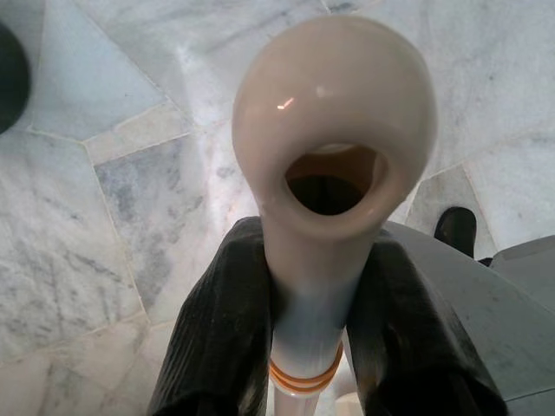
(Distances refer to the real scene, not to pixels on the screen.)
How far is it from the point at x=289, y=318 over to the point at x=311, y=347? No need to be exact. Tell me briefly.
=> I'd say 17 millimeters.
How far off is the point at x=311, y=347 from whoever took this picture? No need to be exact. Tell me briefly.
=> Approximately 90 millimeters.
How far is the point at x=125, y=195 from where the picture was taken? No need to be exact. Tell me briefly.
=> 672 millimeters, roughly.
